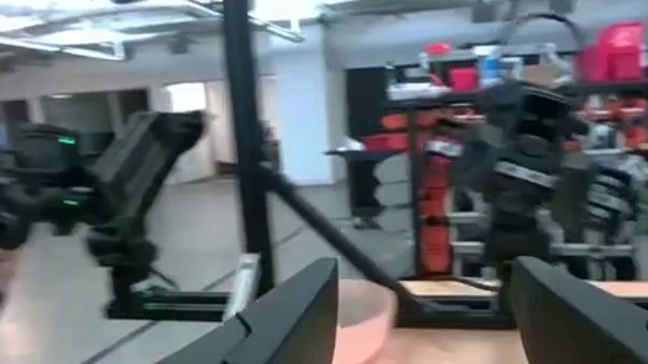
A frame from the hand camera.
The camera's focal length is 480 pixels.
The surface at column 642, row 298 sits 0.62 m from the camera.
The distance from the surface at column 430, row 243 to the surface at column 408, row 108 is 0.79 m.
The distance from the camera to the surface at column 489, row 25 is 4.44 m.
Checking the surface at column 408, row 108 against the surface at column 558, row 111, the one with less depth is the surface at column 558, row 111.
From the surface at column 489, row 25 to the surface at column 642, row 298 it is 4.33 m.
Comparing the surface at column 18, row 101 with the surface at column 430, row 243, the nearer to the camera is the surface at column 430, row 243.
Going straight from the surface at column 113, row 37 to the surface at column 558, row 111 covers 5.59 m.
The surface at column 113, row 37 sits 5.26 m from the camera.
